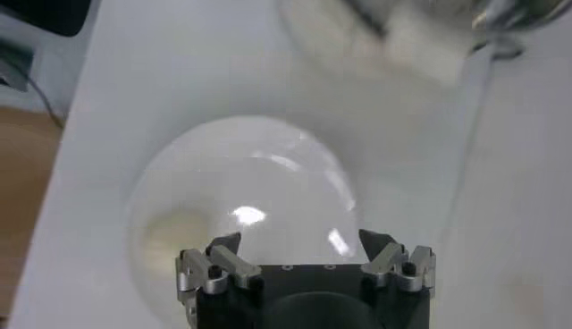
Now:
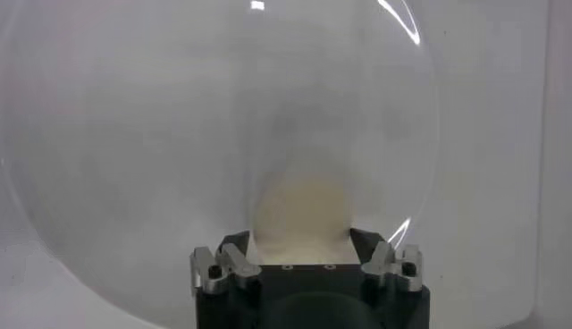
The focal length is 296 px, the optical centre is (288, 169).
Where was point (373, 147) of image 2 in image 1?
[313, 256]
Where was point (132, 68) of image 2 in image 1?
[195, 188]
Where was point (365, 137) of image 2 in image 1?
[310, 250]
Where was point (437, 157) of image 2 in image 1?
hidden
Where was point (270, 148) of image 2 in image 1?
[253, 243]
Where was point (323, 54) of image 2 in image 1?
[298, 199]
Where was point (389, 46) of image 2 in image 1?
[336, 205]
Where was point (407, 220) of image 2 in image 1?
hidden
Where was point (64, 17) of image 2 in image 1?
[173, 162]
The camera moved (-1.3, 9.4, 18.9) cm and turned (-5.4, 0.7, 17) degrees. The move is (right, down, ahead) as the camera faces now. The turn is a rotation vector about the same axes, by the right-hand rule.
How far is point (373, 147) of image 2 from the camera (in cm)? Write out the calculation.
Match in image 1: (313, 256)
Lens distortion: small
Corrected for the turn = (313, 256) rotated by (5.4, -0.7, -17) degrees = (329, 216)
Parallax in y = 216 − 147 = 69 px
Pixels from centre = 216 − 169 = 47 px
Depth = (focal length × move down − pixels from centre × move ahead) ÷ parallax = (296 × 9.4 − 47 × 18.9) ÷ 69 = (2782.4 − 888.3) ÷ 69 = 1894.1 ÷ 69 = 27.5 cm
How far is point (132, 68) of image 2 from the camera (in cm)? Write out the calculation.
Match in image 1: (195, 188)
Lens distortion: small
Corrected for the turn = (195, 188) rotated by (5.4, -0.7, -17) degrees = (197, 187)
Parallax in y = 187 − 68 = 119 px
Pixels from centre = 187 − 169 = 18 px
Depth = (focal length × move down − pixels from centre × move ahead) ÷ parallax = (296 × 9.4 − 18 × 18.9) ÷ 119 = (2782.4 − 340.2) ÷ 119 = 2442.2 ÷ 119 = 20.5 cm
